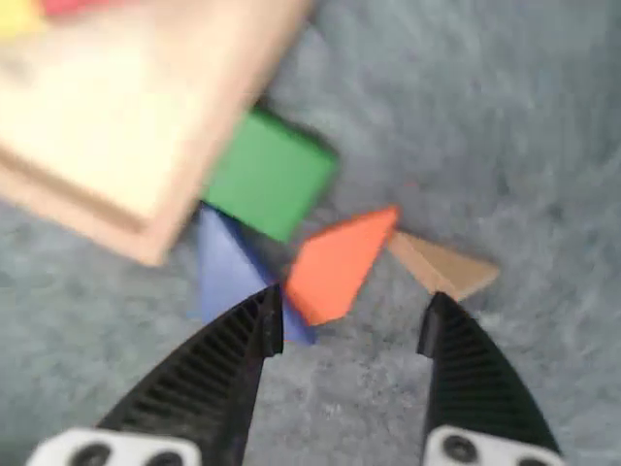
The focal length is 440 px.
From this vantage point, how far off is the tan triangle? Answer in a sentence.
Seen from the camera, the tan triangle lies at a depth of 6.3 inches.
